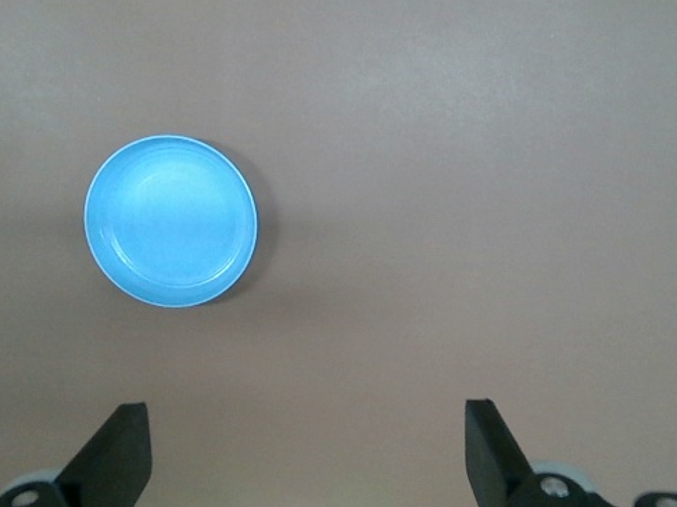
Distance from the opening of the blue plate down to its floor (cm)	1.6 cm
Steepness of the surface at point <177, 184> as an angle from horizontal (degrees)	1 deg
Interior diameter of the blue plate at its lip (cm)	18.3 cm
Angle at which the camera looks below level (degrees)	78 deg
